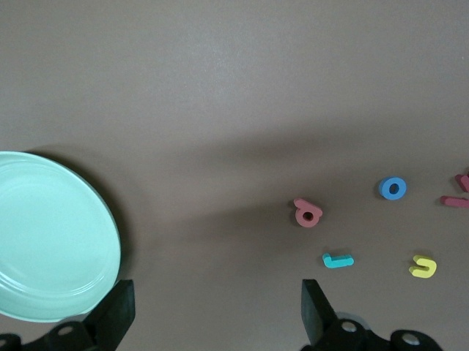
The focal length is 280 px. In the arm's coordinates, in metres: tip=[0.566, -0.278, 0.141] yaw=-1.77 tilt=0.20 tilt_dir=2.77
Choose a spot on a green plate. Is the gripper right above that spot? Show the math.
Green plate: at (61, 246)
Spot straight below the gripper: (231, 198)
Offset right in the image ~ -0.194 m
Offset up in the image ~ -0.054 m
Image right, in the arm's axes = (cos(yaw), sin(yaw)) = (cos(-1.77), sin(-1.77)) = (-0.198, -0.980)
Image up, in the arm's axes = (-sin(yaw), cos(yaw)) = (0.980, -0.198)
Move = offset right * image right + offset up * image up = -0.194 * (-0.198, -0.980) + (-0.054) * (0.980, -0.198) = (-0.015, 0.201) m
New position = tip + move = (0.566, -0.278) + (-0.015, 0.201) = (0.551, -0.077) m
Distance to move = sqrt((-0.015)**2 + 0.201**2) = 0.202 m
Lined up (within 0.02 m)? 0.202 >= 0.02, so no
